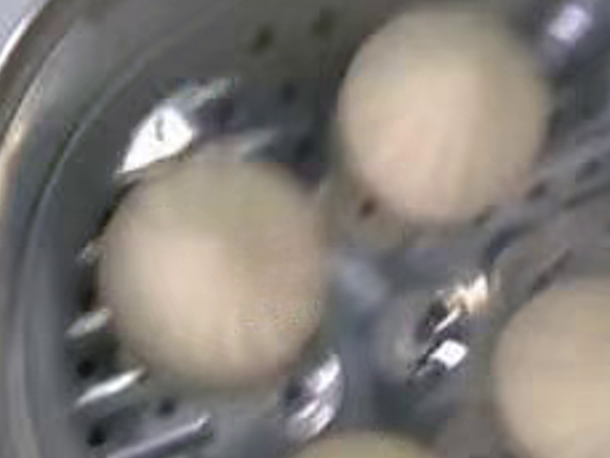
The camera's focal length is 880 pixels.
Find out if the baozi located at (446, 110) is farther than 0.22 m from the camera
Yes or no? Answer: yes
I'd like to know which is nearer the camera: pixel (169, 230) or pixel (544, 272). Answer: pixel (169, 230)
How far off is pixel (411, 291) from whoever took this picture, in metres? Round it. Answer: about 0.32 m
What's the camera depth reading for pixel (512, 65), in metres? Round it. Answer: about 0.30 m
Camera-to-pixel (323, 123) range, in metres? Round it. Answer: about 0.34 m
